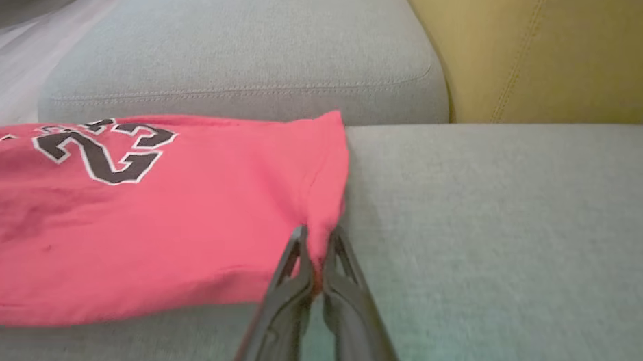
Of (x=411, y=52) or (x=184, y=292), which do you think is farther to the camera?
(x=411, y=52)

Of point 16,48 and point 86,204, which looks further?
point 16,48

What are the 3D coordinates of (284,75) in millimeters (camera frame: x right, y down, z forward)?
(-44, -122, 406)

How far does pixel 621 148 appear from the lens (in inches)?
9.45

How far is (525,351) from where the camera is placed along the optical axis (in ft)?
0.436

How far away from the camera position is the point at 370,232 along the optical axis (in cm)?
17.9

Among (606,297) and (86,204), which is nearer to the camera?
(606,297)

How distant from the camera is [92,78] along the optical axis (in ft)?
1.359

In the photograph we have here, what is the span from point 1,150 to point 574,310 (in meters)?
0.320

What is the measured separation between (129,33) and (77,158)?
13.48 inches

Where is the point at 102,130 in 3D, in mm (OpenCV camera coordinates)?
(-150, -34, 230)

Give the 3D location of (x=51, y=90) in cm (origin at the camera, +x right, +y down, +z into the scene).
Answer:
(-33.8, -11.3, 41.6)

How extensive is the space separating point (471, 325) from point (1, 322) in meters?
0.202

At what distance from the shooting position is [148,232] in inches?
6.34

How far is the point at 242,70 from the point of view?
409 millimetres

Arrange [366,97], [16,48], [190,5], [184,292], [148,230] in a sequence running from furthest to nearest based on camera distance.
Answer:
[16,48]
[190,5]
[366,97]
[148,230]
[184,292]

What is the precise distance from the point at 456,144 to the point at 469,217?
0.070 m

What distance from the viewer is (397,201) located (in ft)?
0.647

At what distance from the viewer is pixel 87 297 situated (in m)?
0.134

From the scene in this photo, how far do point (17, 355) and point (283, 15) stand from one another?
0.456m

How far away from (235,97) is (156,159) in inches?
8.44

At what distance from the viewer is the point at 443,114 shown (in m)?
0.443

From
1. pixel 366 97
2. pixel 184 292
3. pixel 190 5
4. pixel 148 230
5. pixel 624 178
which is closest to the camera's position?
pixel 184 292
